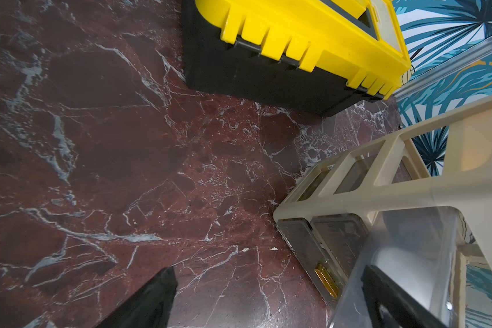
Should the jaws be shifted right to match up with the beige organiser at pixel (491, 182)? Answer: Yes
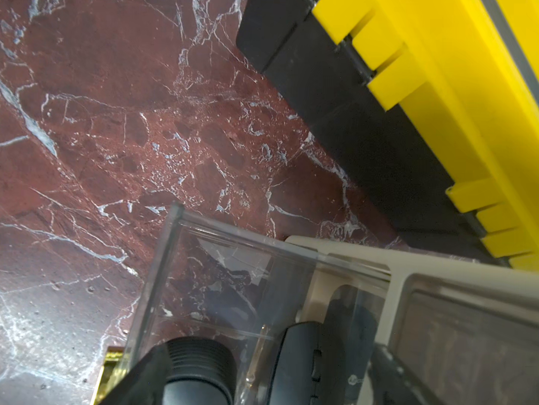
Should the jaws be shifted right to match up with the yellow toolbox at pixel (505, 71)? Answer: Yes
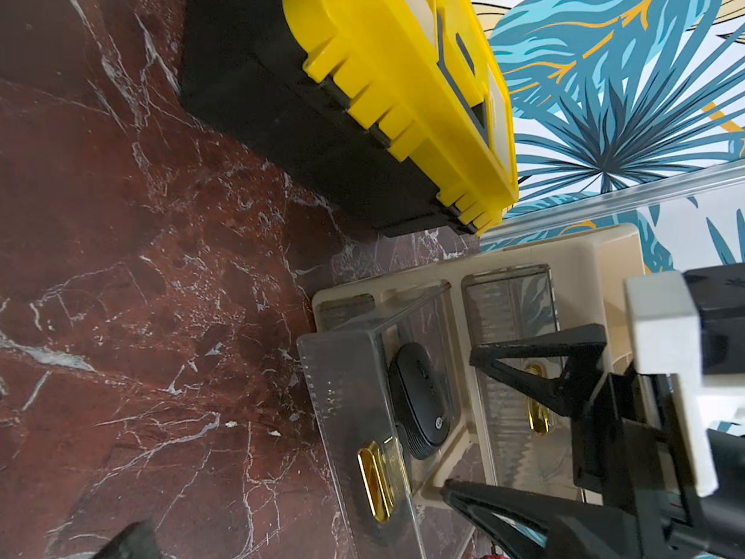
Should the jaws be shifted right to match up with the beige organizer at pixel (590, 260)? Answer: Yes
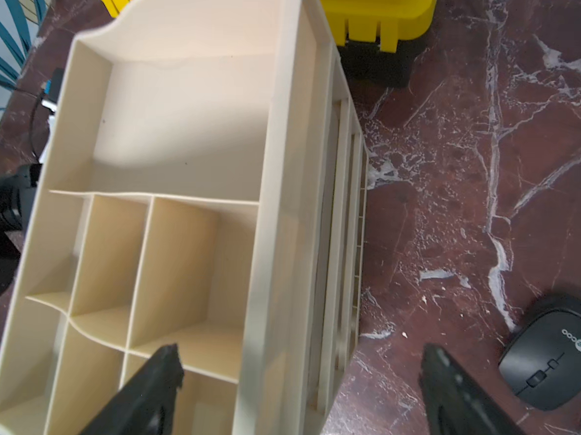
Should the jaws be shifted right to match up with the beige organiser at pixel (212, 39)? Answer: No
